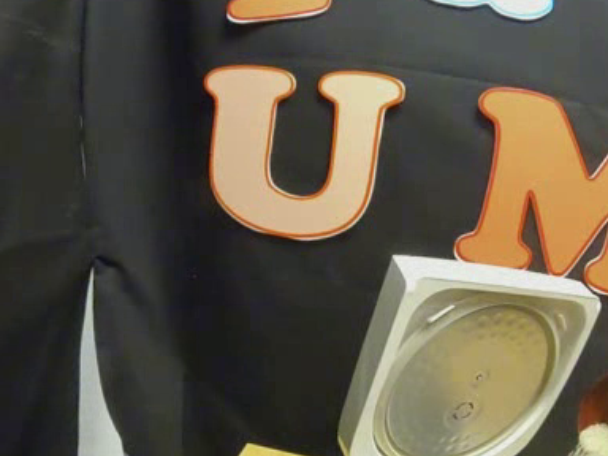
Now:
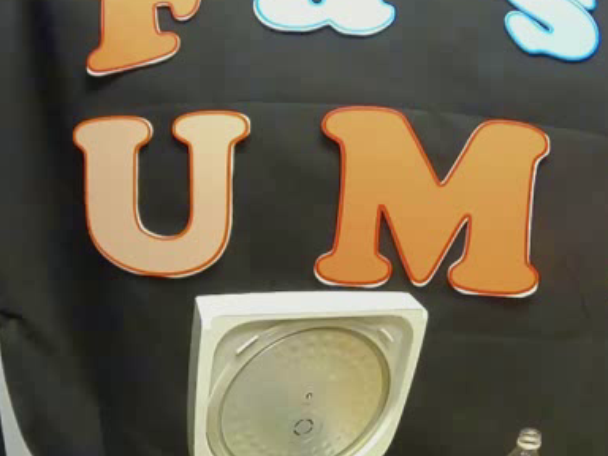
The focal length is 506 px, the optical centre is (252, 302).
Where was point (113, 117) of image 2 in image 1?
[252, 67]
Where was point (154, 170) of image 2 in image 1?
[293, 125]
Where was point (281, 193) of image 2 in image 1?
[425, 166]
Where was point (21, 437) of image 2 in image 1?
[100, 395]
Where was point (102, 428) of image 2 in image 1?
[184, 393]
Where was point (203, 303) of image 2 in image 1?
[404, 262]
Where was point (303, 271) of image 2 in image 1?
[442, 249]
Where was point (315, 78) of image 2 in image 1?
[471, 54]
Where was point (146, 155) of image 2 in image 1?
[286, 110]
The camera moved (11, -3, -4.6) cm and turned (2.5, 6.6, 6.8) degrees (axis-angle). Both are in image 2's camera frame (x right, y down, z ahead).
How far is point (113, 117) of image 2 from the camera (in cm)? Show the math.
Match in image 1: (252, 67)
Lens distortion: too large to triangulate
Depth ≈ 81.4 cm
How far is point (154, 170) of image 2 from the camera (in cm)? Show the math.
Match in image 1: (293, 125)
Lens distortion: too large to triangulate
Depth ≈ 82.0 cm
